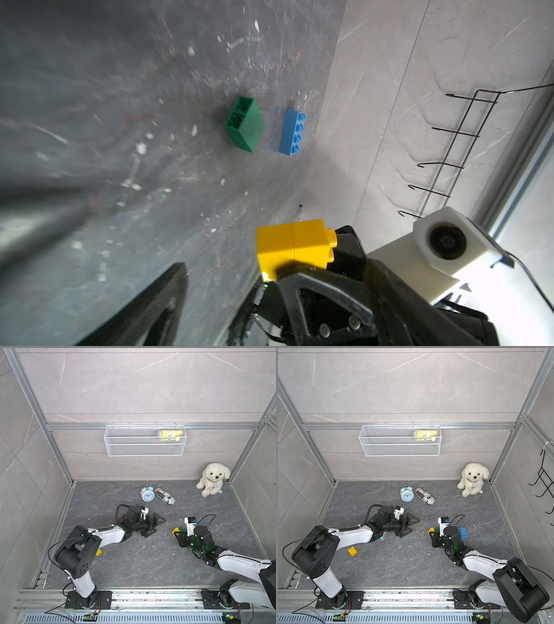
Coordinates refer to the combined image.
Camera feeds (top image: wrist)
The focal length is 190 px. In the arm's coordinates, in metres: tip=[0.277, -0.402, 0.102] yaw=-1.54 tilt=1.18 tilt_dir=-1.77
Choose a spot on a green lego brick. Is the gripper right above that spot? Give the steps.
Green lego brick: pixel (245, 124)
Where the gripper would land: (153, 218)
Error right in the image ≈ 0.086 m
Error up in the image ≈ 0.022 m
Image right, in the arm's axes = (cos(yaw), sin(yaw)) = (cos(-1.54), sin(-1.54)) = (0.031, -1.000)
Image up, in the arm's axes = (-sin(yaw), cos(yaw)) = (1.000, 0.031)
Move = error right × image right + error up × image up = 0.086 × (0.031, -1.000) + 0.022 × (1.000, 0.031) = (0.025, -0.085) m
New position = tip + move = (0.277, -0.402) + (0.025, -0.085) = (0.302, -0.487) m
Distance to move = √(0.025² + (-0.085)²) = 0.089 m
Lined up (within 0.02 m)? 0.089 ≥ 0.02, so no
